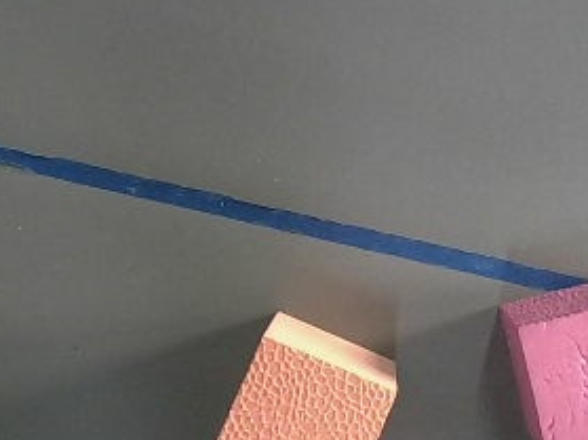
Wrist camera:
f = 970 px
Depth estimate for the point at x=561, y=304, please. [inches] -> 16.3
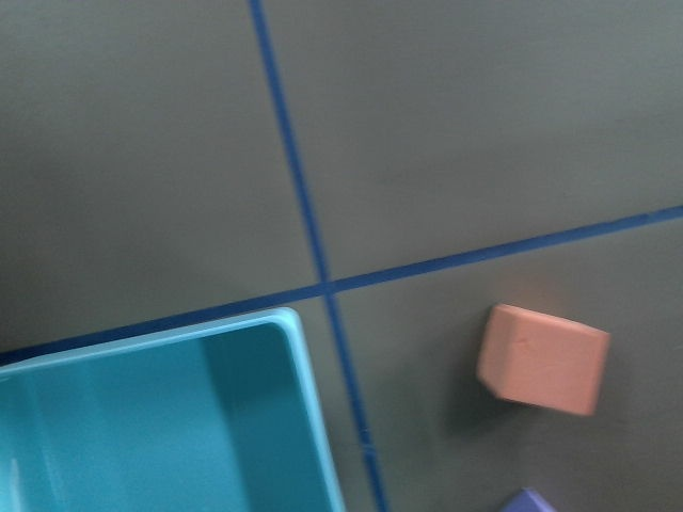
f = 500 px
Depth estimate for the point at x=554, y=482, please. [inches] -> 16.2
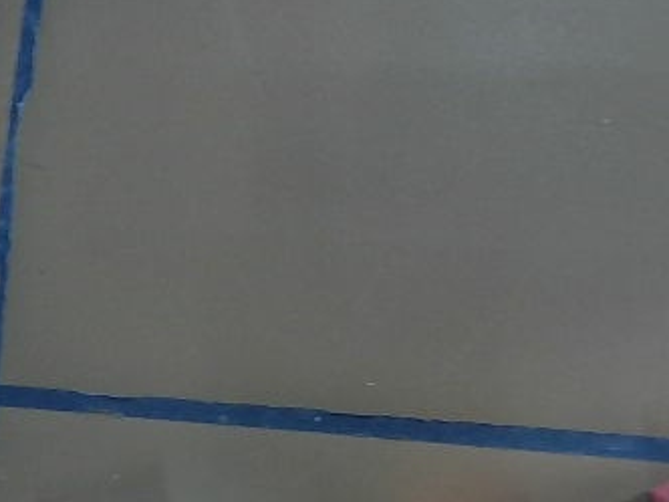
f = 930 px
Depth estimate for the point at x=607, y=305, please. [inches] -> 15.1
